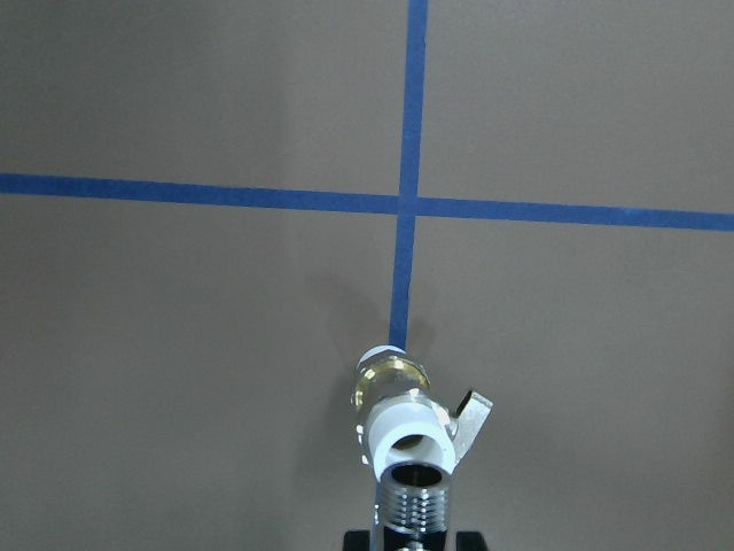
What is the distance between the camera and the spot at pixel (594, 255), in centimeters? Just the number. 29.7
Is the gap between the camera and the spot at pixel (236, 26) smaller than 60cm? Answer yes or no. Yes.
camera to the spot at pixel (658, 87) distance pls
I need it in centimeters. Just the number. 28.2
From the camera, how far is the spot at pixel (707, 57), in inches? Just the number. 11.0
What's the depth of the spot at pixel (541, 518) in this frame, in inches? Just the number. 12.7
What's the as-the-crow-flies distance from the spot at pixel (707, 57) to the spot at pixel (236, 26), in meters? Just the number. 0.247
